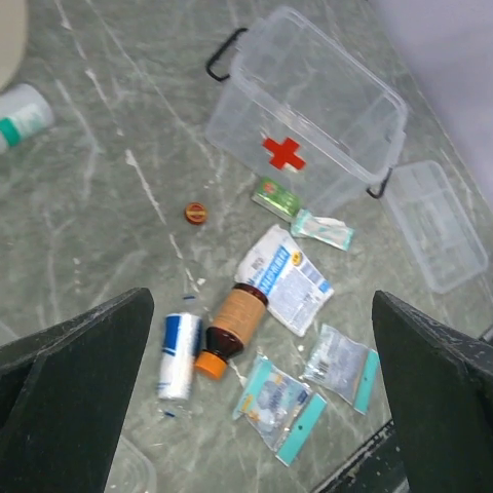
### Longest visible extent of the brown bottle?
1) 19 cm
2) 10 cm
2

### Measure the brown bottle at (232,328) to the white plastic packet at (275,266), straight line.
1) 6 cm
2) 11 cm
2

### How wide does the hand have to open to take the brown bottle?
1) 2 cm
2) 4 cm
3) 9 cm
2

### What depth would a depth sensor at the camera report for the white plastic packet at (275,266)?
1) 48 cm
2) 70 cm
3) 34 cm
1

